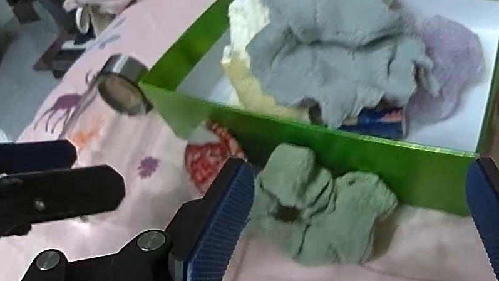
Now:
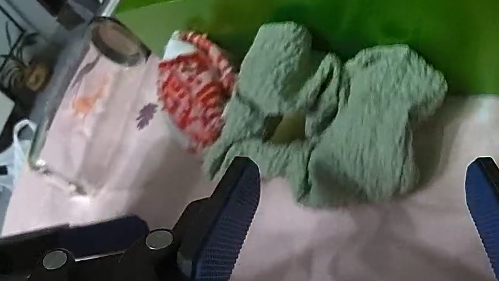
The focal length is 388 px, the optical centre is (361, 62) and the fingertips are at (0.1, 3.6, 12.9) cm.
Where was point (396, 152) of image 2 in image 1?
[364, 238]
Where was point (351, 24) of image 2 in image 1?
[340, 151]
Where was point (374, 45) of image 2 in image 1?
[355, 170]
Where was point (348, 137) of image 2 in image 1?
[336, 226]
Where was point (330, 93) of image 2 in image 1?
[325, 196]
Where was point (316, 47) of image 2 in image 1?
[314, 160]
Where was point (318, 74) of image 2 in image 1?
[319, 184]
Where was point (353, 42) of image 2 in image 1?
[341, 165]
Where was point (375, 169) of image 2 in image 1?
[350, 246]
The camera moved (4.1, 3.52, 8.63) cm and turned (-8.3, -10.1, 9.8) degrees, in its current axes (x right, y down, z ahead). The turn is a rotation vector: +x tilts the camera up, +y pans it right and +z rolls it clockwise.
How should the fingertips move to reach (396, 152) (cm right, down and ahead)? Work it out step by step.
Same point in image 1: (364, 238)
Lens distortion: significant, but it mostly cancels in the depth
Corrected for the turn = (364, 238) rotated by (8.3, 10.1, -9.8) degrees = (456, 169)
Shift in x = 456 - 396 = 60 px
Pixels from centre = 456 - 361 = 95 px
Depth = (focal length · move right - pixels from centre · move ahead) / shift = (388 · 4.1 - 95 · 8.63) / 60 = (1590.8 - 819.85) / 60 = 770.95 / 60 = 12.8 cm
Right of the camera = (x - centre x) · depth / focal length = (396 - 361) · 12.8 / 388 = 1.2 cm
Down from the camera = (y - centre y) · depth / focal length = (152 - 62) · 12.8 / 388 = 3.0 cm
From the fingertips = (right, down, depth) - fingertips = (1.2, 3.0, 12.8) - (0.1, 3.6, 12.9) = (1.1, -0.6, -0.1) cm
Between the fingers? yes
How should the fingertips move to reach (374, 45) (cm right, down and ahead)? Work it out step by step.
Same point in image 1: (355, 170)
Lens distortion: small
Corrected for the turn = (355, 170) rotated by (8.3, 10.1, -9.8) degrees = (437, 106)
Shift in x = 437 - 374 = 63 px
Pixels from centre = 437 - 361 = 76 px
Depth = (focal length · move right - pixels from centre · move ahead) / shift = (388 · 4.1 - 76 · 8.63) / 63 = (1590.8 - 655.88) / 63 = 934.92 / 63 = 14.8 cm
Right of the camera = (x - centre x) · depth / focal length = (374 - 361) · 14.8 / 388 = 0.5 cm
Down from the camera = (y - centre y) · depth / focal length = (45 - 62) · 14.8 / 388 = -0.6 cm
From the fingertips = (right, down, depth) - fingertips = (0.5, -0.6, 14.8) - (0.1, 3.6, 12.9) = (0.4, -4.2, 1.9) cm
Between the fingers? no
